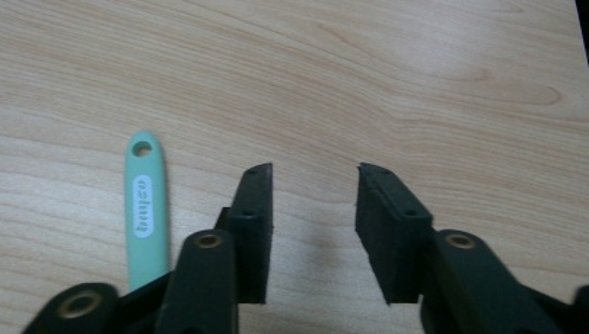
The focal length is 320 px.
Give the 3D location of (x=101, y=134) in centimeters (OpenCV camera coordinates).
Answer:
(-8.3, -1.4, 13.3)

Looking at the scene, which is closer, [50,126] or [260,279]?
[260,279]

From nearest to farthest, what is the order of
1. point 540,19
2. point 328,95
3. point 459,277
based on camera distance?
point 459,277
point 328,95
point 540,19

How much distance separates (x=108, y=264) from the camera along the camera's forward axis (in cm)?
11.4

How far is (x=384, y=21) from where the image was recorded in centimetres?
18.4

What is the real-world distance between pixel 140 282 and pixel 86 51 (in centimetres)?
11.3

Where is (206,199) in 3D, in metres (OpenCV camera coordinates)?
(-0.036, 0.013, 0.129)

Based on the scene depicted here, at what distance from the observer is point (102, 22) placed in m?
0.156

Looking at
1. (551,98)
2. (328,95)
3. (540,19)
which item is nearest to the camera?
(328,95)

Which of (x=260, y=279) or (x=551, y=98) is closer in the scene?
(x=260, y=279)

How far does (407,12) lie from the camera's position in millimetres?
190

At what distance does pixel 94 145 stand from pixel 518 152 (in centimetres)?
19.9

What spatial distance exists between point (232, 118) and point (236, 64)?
31 millimetres

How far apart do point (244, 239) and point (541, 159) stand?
0.163m

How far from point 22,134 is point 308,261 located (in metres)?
0.129

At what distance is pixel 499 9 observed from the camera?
0.203 metres

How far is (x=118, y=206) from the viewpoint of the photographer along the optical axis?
0.403 ft

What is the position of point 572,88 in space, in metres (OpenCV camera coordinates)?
(0.159, -0.045, 0.184)

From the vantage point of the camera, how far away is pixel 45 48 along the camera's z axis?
14.6 cm

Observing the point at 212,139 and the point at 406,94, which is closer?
the point at 212,139

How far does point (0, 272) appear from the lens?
10.8 centimetres

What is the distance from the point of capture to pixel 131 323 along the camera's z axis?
0.200ft
